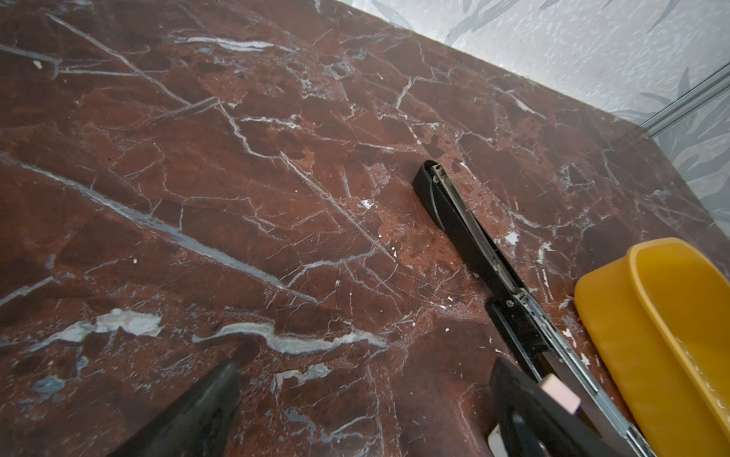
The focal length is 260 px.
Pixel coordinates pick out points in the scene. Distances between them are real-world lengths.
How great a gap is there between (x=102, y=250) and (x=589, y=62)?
0.819 meters

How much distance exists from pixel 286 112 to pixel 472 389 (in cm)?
28.8

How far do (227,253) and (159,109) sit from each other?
0.456 ft

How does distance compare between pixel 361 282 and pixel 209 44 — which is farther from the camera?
pixel 209 44

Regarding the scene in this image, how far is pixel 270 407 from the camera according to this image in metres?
0.152

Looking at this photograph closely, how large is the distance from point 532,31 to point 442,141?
1.214 feet

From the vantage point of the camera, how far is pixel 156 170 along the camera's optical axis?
0.637ft

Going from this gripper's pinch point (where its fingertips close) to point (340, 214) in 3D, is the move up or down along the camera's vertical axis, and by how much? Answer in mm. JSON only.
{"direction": "up", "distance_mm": 61}

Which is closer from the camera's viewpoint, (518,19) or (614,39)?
(518,19)

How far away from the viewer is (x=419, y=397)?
0.597ft

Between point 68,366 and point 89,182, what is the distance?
4.34 inches

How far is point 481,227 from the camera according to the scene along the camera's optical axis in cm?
24.3

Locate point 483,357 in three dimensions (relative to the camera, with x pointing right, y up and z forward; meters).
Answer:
(0.099, -0.100, 0.212)

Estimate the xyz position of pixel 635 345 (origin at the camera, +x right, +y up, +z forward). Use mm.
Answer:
(238, -97, 224)

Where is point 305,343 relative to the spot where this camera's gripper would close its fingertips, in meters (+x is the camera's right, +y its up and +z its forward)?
(-0.039, -0.023, 0.080)

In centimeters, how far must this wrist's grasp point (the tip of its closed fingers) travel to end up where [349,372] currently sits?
9.1

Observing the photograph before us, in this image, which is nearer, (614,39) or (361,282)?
(361,282)

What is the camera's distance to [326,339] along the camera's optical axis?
7.07 inches

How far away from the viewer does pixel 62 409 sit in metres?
0.126

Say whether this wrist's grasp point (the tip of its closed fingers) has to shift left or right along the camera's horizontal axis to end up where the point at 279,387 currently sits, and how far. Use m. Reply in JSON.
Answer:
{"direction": "left", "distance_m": 0.051}

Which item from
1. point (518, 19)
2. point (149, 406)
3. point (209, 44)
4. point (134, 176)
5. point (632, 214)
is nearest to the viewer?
point (149, 406)

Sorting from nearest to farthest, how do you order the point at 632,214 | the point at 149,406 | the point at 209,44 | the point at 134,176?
1. the point at 149,406
2. the point at 134,176
3. the point at 209,44
4. the point at 632,214

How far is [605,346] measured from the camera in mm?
245

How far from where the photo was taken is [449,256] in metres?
0.248

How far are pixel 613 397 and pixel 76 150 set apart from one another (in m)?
0.483

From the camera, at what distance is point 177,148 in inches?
8.17

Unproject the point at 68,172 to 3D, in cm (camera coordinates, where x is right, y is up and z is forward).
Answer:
(-20.1, 3.5, 17.4)
